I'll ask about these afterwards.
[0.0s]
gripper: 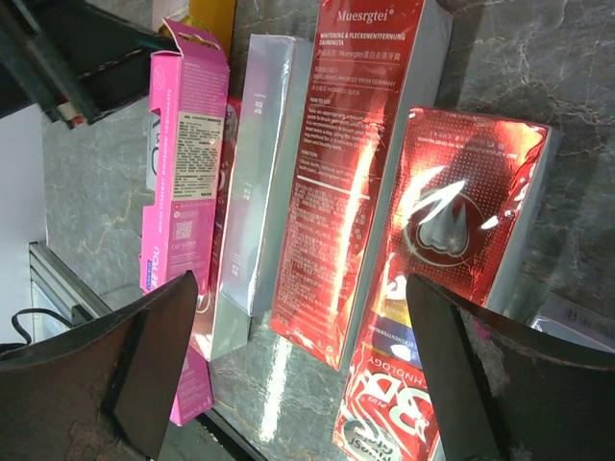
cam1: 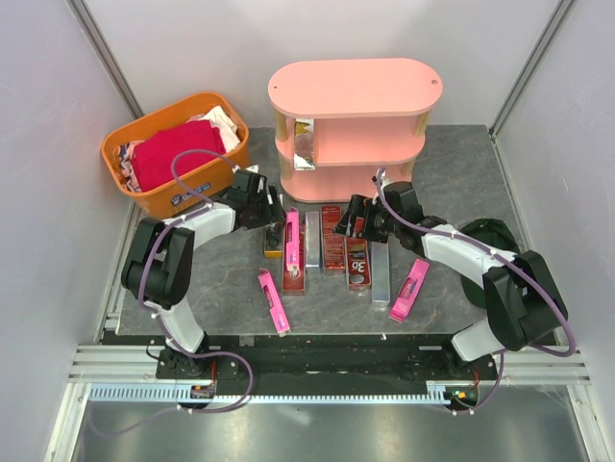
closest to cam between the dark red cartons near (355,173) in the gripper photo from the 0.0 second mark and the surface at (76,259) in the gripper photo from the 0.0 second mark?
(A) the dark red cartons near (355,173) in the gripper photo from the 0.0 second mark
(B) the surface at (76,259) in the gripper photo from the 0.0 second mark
A
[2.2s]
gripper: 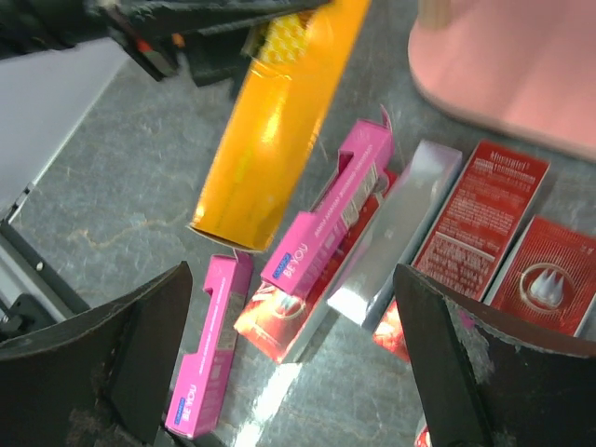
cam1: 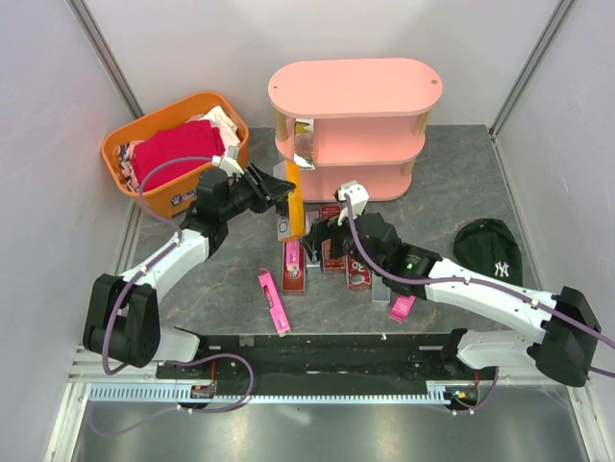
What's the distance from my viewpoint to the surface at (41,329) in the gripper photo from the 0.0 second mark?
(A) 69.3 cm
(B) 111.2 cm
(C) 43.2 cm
A
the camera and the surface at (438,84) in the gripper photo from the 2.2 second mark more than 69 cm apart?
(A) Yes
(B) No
B
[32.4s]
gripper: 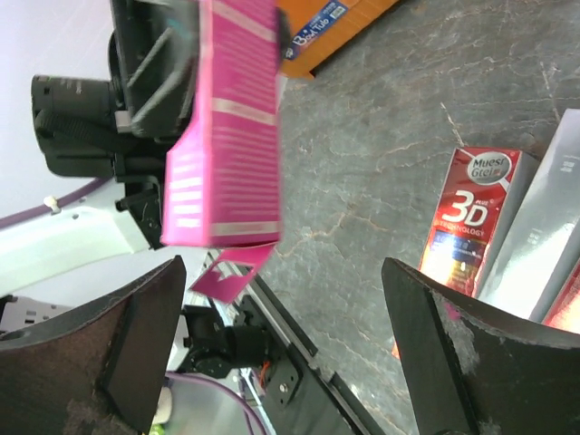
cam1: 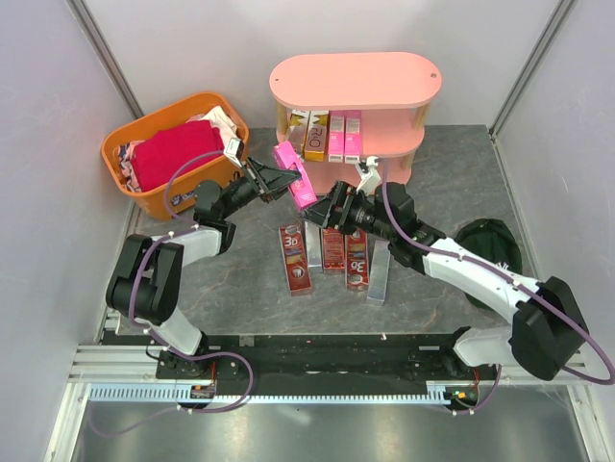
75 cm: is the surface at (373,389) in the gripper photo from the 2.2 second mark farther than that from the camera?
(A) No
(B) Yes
A
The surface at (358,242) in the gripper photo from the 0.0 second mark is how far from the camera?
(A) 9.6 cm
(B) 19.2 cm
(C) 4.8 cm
B
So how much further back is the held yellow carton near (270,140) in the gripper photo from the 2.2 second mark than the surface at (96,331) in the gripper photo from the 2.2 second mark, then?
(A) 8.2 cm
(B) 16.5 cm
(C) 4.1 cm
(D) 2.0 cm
A
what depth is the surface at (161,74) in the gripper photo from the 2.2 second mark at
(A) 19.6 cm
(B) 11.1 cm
A
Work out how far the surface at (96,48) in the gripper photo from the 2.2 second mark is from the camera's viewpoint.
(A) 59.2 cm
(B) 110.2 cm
A
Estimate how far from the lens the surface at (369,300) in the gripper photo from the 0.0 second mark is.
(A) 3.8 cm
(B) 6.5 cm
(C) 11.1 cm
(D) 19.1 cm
D
